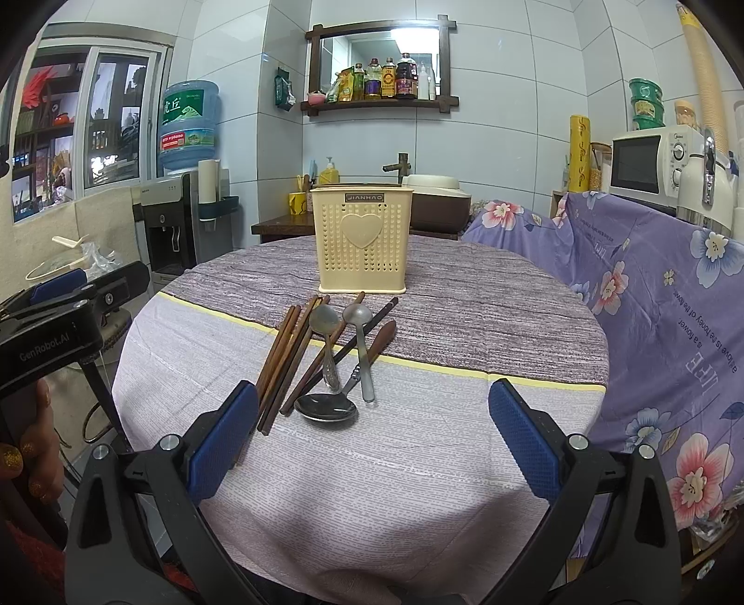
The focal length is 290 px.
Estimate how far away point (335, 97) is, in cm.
110.9
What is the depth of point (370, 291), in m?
0.430
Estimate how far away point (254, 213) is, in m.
1.102
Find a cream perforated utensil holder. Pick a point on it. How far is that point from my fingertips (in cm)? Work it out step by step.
Where the fingertips would meet: pixel (375, 379), depth ≈ 12.9 cm
Cream perforated utensil holder: pixel (362, 223), depth ≈ 38.4 cm
Forward = object depth − fingertip depth = 38.4 − 12.9 = 25.5 cm
Right of the fingertips ≈ -1.5 cm
Down from the fingertips ≈ -14.2 cm
Total distance = √(forward² + right² + down²) = √(25.5² + (-1.5)² + (-14.2)²) = 29.2 cm
